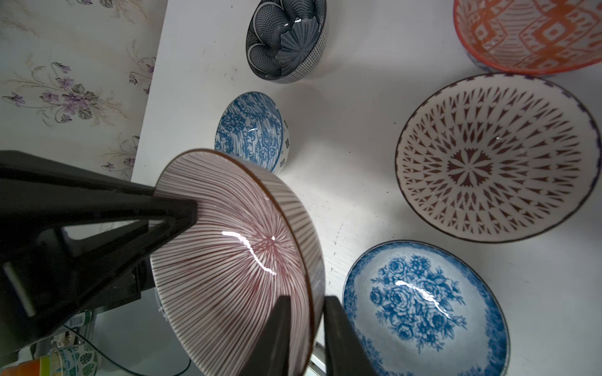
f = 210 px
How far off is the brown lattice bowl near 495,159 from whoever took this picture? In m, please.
Estimated at 0.178 m.

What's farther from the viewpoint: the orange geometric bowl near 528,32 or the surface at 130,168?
The surface at 130,168 is further away.

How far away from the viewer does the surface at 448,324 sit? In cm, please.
Roughly 18.9 cm.

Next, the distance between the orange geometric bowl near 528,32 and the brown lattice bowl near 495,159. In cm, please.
The distance is about 10.4 cm.

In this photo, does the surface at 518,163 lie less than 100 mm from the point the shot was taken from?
Nope.

